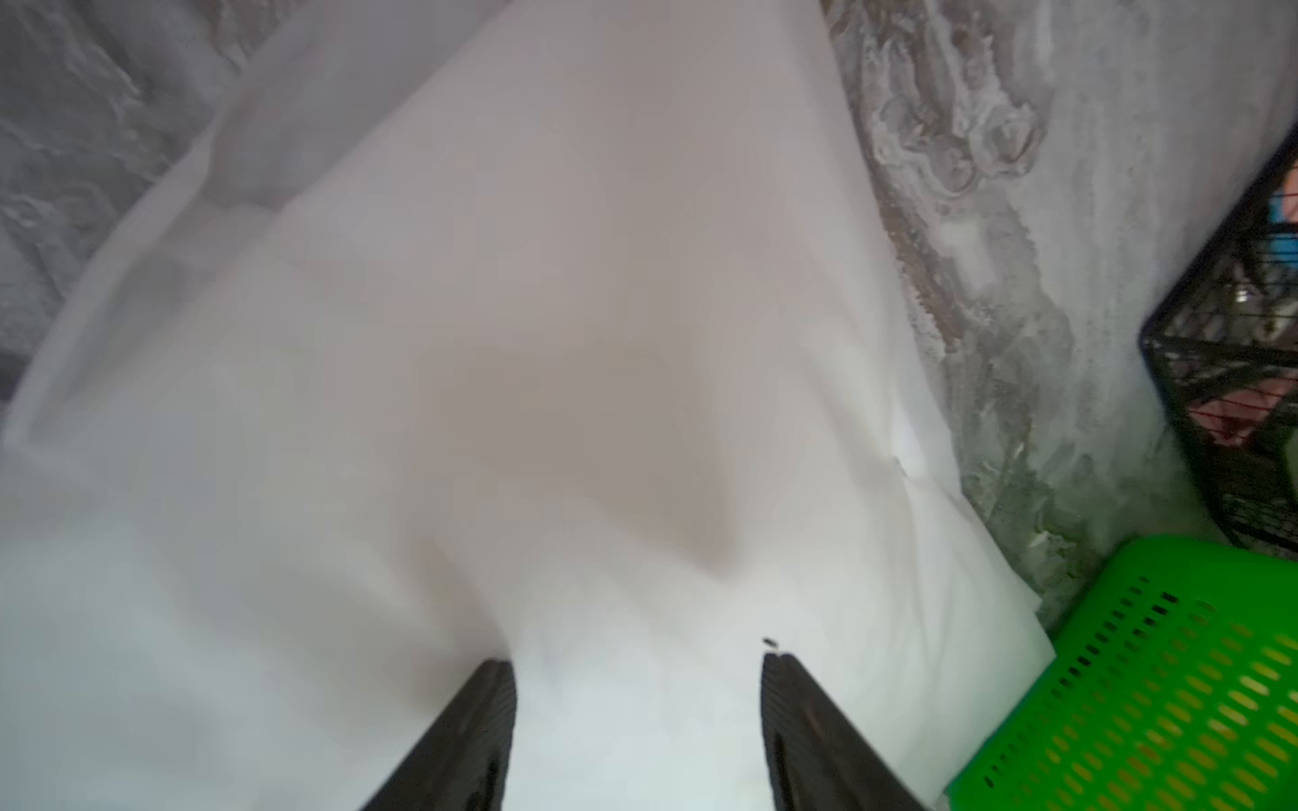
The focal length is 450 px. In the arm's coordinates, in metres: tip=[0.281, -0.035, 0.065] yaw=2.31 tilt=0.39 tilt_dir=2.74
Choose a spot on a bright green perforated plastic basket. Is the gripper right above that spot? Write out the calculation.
Bright green perforated plastic basket: at (1156, 722)
Spot straight below the gripper: (582, 529)
Error right in the image: about 0.258 m
Error up in the image: about -0.120 m
Image right, in the arm's axes = (cos(yaw), sin(yaw)) = (cos(2.31), sin(2.31)) = (-0.674, 0.739)
Image up, in the arm's axes = (-sin(yaw), cos(yaw)) = (-0.739, -0.674)
Move = error right * image right + error up * image up = 0.258 * (-0.674, 0.739) + (-0.120) * (-0.739, -0.674) = (-0.085, 0.272) m
Goal = tip + move = (0.281, -0.035) + (-0.085, 0.272) = (0.196, 0.237) m
Length of the move = sqrt((-0.085)^2 + 0.272^2) = 0.285 m
Lined up (within 0.02 m)? 0.285 >= 0.02, so no
